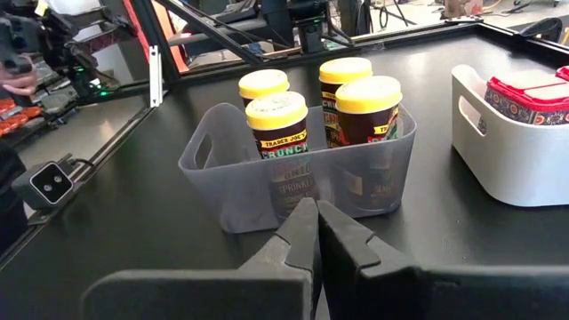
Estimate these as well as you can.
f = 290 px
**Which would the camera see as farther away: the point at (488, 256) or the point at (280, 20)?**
The point at (280, 20) is further away.

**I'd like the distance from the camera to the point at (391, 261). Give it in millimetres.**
Around 61 mm.

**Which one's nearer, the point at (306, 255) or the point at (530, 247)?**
The point at (306, 255) is closest.

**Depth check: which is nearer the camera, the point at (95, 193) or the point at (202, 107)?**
The nearer one is the point at (95, 193).

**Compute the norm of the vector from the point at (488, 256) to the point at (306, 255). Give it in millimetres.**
Around 213 mm, point to point.

